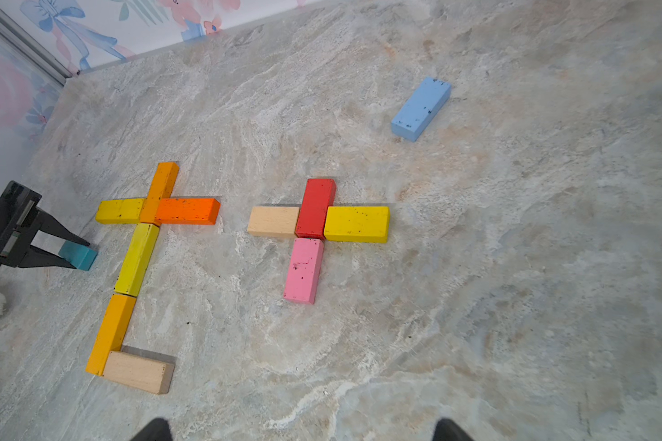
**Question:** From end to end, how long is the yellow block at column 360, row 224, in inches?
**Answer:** 2.4 inches

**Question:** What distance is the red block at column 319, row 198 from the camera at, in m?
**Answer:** 0.321 metres

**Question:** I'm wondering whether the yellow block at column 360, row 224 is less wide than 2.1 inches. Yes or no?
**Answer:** Yes

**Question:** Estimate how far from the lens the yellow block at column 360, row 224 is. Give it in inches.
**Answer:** 11.6 inches

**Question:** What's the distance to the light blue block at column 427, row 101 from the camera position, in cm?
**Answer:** 31.3 centimetres

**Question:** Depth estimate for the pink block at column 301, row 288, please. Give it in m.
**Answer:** 0.295 metres

